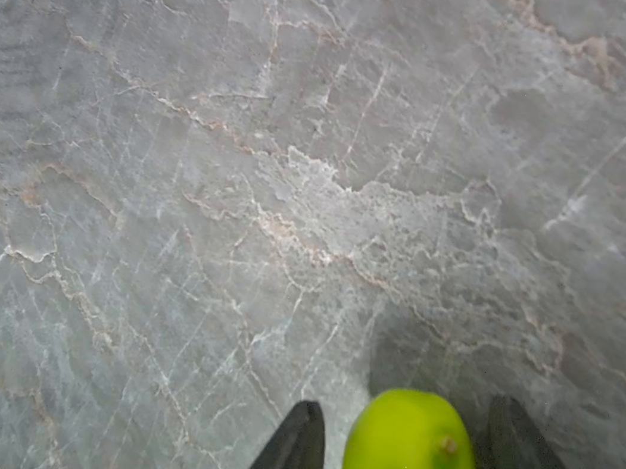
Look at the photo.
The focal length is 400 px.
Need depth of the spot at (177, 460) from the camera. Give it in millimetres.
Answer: I'd estimate 158mm.
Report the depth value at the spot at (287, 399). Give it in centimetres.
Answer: Looks like 13.2cm.
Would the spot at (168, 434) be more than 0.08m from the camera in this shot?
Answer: yep
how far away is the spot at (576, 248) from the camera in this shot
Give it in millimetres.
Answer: Maybe 84mm.
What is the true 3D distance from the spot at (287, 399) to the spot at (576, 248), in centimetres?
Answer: About 9.3cm apart.
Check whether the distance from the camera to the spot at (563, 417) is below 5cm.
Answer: nope
